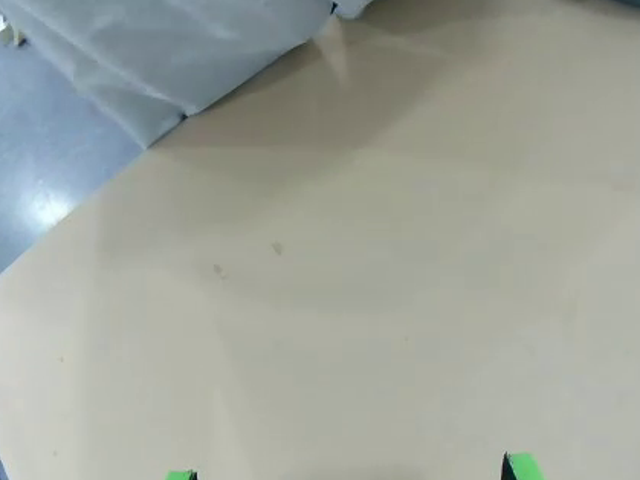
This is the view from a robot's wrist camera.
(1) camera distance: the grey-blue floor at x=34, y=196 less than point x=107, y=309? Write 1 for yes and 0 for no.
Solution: 0
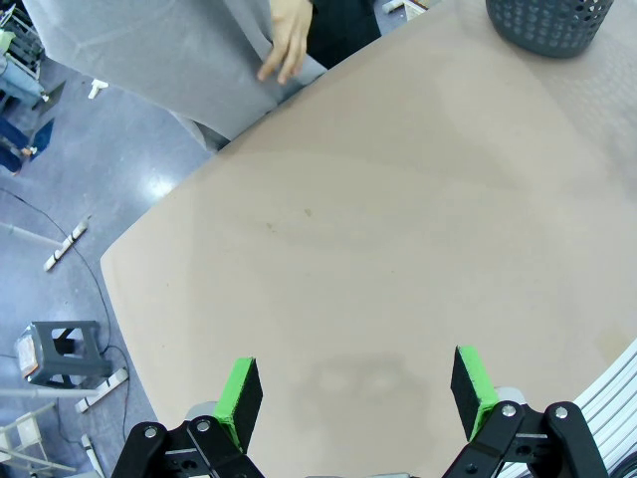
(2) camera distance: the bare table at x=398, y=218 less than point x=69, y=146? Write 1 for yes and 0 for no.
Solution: 1
